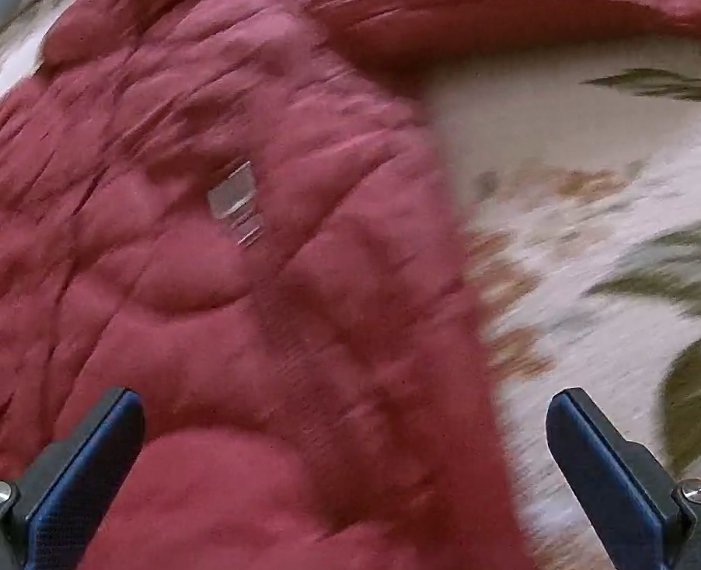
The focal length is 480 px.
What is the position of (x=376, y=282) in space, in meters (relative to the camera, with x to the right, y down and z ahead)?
(0.010, -0.001, 0.180)

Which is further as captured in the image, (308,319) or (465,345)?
(308,319)

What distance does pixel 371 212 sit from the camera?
19.3 centimetres

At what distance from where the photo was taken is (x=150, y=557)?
148mm

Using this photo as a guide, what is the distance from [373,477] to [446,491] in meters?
0.026

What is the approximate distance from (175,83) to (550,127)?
24.4 centimetres

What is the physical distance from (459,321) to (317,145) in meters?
0.119

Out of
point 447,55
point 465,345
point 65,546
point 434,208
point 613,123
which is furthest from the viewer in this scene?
point 447,55

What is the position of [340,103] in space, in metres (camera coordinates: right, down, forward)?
(-0.005, -0.094, 0.237)

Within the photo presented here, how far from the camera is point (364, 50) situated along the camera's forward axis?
25.0cm

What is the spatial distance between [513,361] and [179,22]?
36.3 cm

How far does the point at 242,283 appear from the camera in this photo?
0.702 feet

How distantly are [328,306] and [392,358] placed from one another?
0.122ft

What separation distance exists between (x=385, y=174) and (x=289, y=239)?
5.2 cm

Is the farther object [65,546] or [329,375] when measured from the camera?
[329,375]

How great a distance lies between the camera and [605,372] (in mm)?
160

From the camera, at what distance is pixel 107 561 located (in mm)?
154

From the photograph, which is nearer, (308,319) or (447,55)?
(308,319)

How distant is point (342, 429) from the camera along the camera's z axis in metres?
0.168

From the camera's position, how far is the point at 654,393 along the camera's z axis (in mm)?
148

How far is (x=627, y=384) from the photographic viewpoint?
0.154 metres

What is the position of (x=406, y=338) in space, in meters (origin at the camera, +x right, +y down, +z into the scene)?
(0.020, 0.019, 0.166)

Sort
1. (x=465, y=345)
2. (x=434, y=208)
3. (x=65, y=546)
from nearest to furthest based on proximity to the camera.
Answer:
(x=65, y=546) → (x=465, y=345) → (x=434, y=208)
